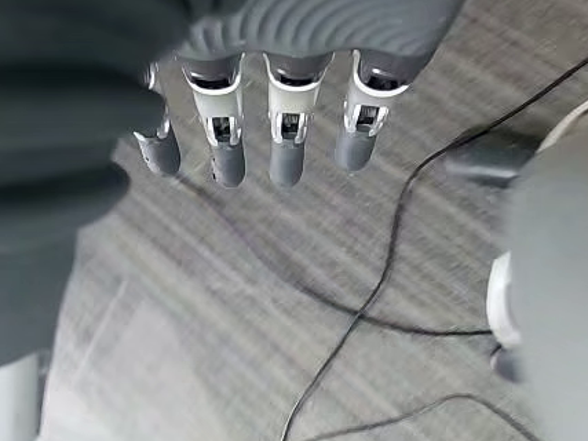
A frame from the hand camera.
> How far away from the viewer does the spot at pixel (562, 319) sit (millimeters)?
136 mm
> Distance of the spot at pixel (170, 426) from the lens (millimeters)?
931 mm
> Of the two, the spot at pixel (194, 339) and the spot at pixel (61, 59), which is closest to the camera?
The spot at pixel (61, 59)
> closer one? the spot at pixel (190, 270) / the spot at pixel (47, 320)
The spot at pixel (47, 320)
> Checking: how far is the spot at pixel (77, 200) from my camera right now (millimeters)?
59 mm
